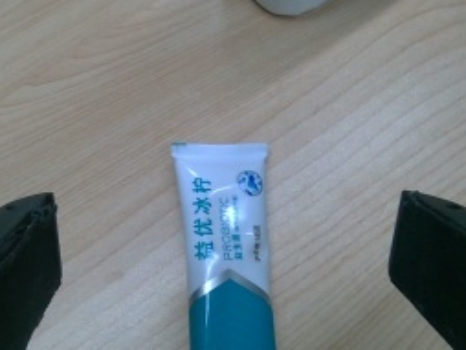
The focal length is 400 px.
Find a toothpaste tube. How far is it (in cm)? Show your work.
Pixel: (221, 169)
Endpoints: (188, 277), (269, 273)
Size in the image = √((269 - 188)² + (277 - 273)²) = 81 px
Real size ≈ 3.4 cm
Depth = focal length · real size / size in the image = 400 · 3.4 / 81 = 16.8 cm
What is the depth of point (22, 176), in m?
0.211
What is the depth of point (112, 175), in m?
0.205
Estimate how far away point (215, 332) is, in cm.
15.2
